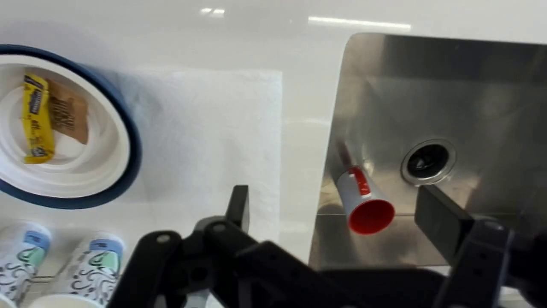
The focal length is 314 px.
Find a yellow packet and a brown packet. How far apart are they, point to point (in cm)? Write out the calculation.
Yellow packet: at (37, 122), depth: about 32.2 cm
Brown packet: at (68, 112), depth: about 32.3 cm
Offset in the image plane: about 3.2 cm
Depth offset = 32.3 - 32.2 = 0.1 cm
Total distance = sqrt(offset in the image plane^2 + depth offset^2) = sqrt(3.2^2 + 0.1^2) = 3.2 cm
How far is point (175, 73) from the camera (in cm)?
34.4
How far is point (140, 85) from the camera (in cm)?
34.9
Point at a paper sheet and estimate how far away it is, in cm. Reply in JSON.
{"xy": [209, 132], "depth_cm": 38.5}
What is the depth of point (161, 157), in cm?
39.8
